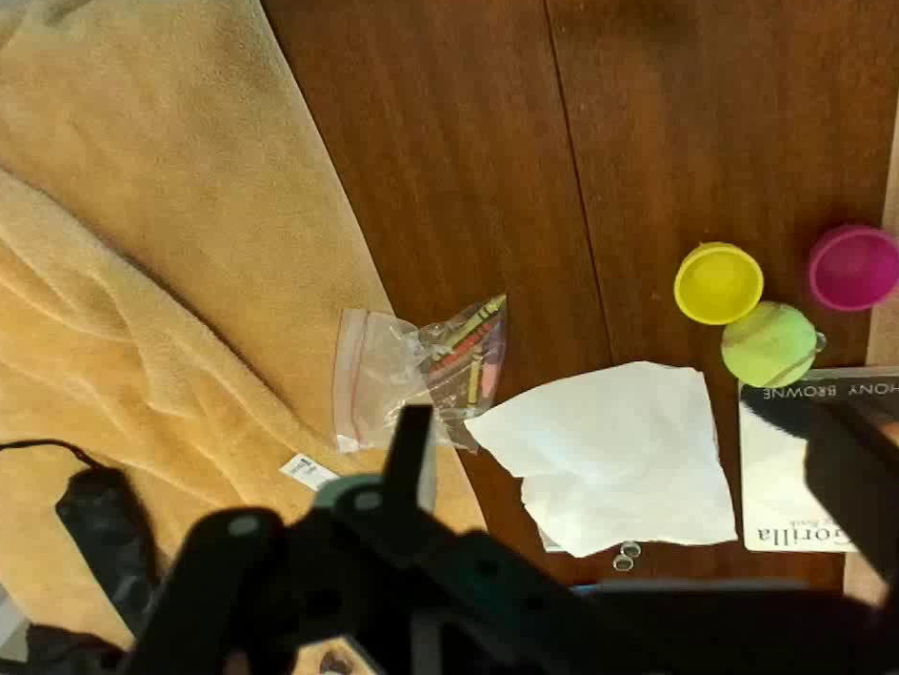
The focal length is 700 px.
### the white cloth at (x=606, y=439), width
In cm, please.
~17.3 centimeters

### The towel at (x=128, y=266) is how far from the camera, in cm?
~56.8 centimeters

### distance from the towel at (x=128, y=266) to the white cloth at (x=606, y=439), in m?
~0.418 meters

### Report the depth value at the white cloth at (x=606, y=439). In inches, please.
~23.3 inches

